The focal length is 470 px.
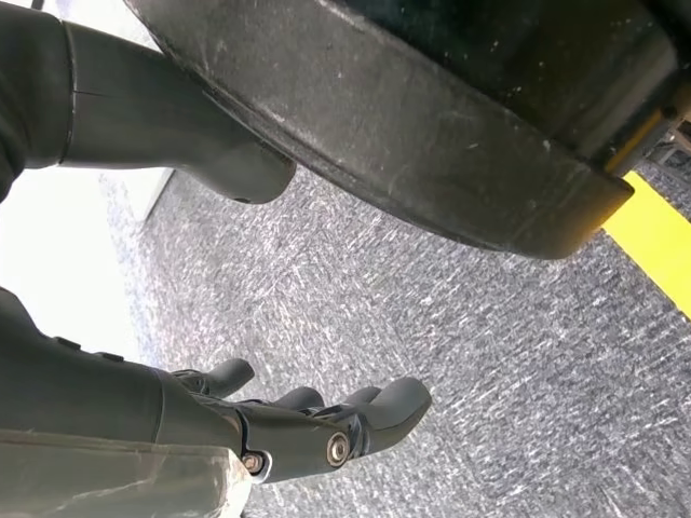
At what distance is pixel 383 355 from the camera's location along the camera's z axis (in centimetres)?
85.8

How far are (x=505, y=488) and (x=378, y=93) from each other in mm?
770

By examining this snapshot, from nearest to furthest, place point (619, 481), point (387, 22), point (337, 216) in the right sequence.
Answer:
point (387, 22) → point (619, 481) → point (337, 216)

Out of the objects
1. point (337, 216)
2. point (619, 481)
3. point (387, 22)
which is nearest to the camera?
point (387, 22)

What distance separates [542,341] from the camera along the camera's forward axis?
2.291 feet

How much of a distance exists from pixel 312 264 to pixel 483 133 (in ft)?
3.042

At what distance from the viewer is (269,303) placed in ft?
3.470

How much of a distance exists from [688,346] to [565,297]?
0.484ft

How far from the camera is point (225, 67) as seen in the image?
0.219 ft

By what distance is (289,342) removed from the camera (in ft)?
3.300

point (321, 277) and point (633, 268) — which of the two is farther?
point (321, 277)

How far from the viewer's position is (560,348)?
0.683m

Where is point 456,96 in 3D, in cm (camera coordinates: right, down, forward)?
(1.5, -2.2, 6.4)

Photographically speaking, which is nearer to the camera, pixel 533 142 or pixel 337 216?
pixel 533 142

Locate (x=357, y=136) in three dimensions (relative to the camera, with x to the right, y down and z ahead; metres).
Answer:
(0.002, -0.017, 0.067)

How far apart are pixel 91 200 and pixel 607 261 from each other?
1711mm

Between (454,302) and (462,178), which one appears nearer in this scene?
(462,178)

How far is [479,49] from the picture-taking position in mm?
65

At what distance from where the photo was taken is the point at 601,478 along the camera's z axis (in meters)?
0.634

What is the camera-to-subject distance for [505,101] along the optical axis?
6.9 cm

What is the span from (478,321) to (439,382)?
12.3 centimetres

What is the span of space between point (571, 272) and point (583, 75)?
26.83 inches

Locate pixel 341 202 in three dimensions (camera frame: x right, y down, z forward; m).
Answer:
(-0.010, -0.116, 0.962)
